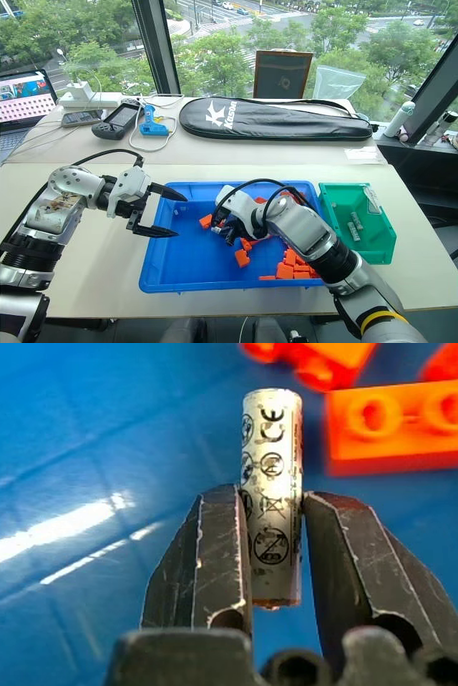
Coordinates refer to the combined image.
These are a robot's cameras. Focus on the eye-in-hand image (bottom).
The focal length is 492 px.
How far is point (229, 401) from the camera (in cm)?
13.2
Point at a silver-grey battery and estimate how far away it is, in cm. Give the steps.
Location: (272, 475)
Opposite edges: (271, 389), (271, 608)
Size in pixels = 608 - 389 = 219 px
True size ≈ 5.1 cm
Distance = focal length · true size / size in pixels = 492 · 5.1 / 219 = 11.5 cm
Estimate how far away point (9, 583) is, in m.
0.13
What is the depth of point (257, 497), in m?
0.11
